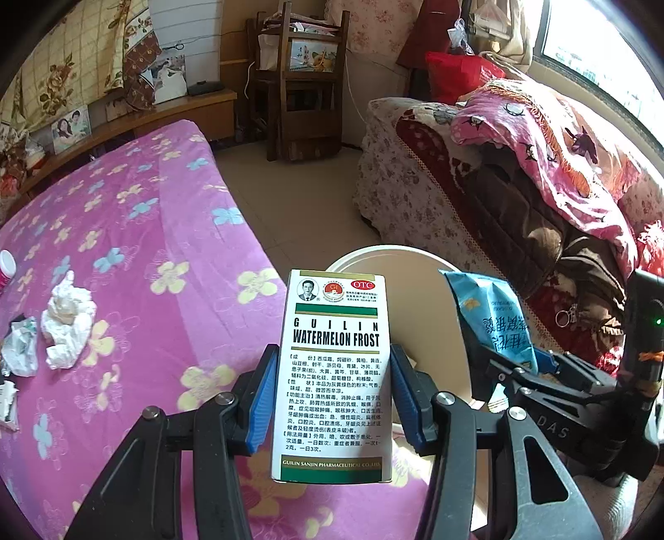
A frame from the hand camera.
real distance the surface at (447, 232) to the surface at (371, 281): 55.1cm
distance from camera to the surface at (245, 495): 10.3cm
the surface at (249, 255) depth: 21.8cm
